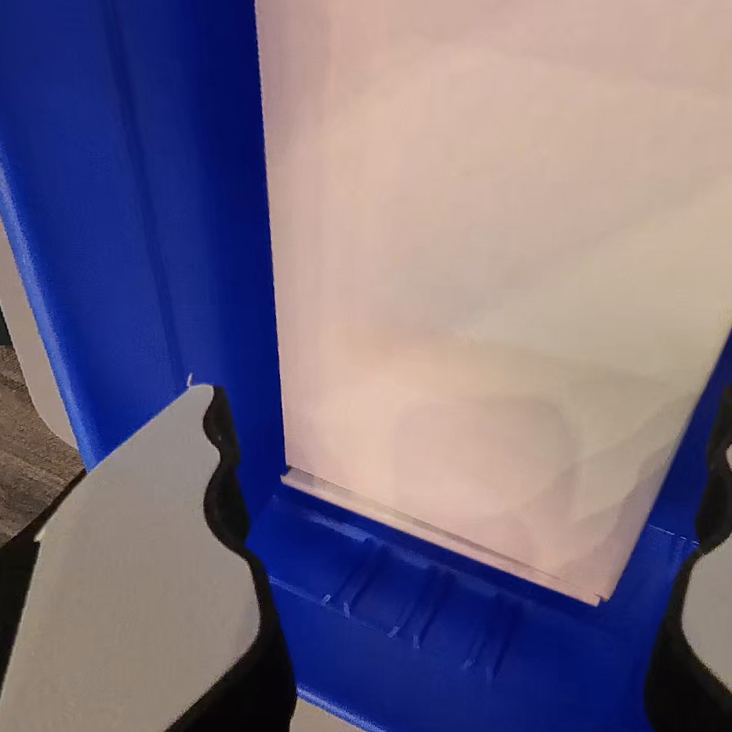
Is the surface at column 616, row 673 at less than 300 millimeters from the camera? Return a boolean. true
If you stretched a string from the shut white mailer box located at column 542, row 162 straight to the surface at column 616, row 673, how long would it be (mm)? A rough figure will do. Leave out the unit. 140
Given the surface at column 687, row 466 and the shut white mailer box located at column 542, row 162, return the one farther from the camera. surface at column 687, row 466
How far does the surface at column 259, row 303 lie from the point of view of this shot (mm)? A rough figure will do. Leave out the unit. 181
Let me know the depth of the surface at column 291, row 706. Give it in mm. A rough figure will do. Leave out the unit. 77
